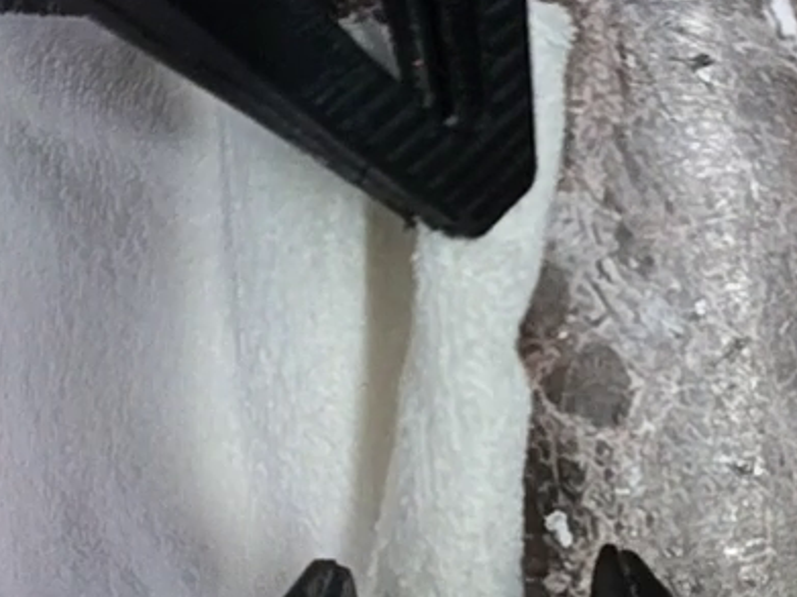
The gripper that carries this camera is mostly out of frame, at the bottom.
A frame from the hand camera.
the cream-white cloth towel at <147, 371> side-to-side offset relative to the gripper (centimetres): left: 6.4
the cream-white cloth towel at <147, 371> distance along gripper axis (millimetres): 41
